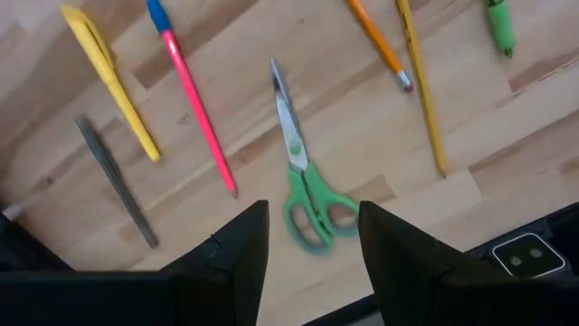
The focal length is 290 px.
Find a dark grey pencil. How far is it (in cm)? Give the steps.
Location: (116, 182)
Opposite edges: (79, 116), (157, 245)
Apparent size = sqrt((157 - 79)^2 + (245 - 116)^2) = 151 px
True size ≈ 14.6 cm
Distance from the camera = focal length * true size / apparent size = 290 * 14.6 / 151 = 28.0 cm
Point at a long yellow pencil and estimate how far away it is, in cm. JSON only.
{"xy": [421, 86], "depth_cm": 24.3}
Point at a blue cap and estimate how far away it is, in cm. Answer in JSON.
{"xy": [159, 16], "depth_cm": 22.1}
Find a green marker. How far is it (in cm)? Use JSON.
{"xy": [499, 28], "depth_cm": 22.0}
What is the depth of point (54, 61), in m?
0.238
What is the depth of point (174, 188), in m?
0.285
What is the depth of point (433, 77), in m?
0.241
